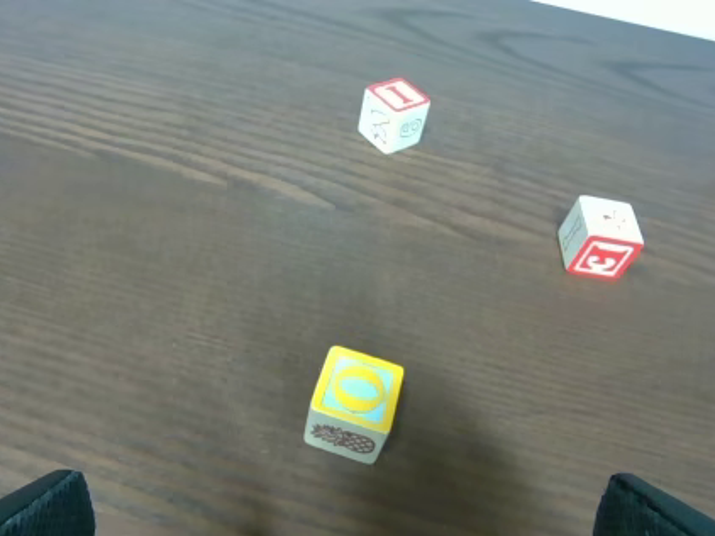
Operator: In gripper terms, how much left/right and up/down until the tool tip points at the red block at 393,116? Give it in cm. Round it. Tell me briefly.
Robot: 3cm right and 3cm up, roughly.
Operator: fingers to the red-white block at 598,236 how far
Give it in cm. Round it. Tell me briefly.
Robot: roughly 24cm
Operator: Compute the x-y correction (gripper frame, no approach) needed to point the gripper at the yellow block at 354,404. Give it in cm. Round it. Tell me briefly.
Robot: It's 1cm right and 5cm down in the gripper's frame.
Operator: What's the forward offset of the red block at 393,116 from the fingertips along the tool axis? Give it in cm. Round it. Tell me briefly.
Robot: About 27cm.
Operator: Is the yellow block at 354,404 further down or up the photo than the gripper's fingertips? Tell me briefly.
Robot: The yellow block at 354,404 is further up in the photo.
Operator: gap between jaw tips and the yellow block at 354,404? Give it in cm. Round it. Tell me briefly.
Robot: The gap is 11cm.
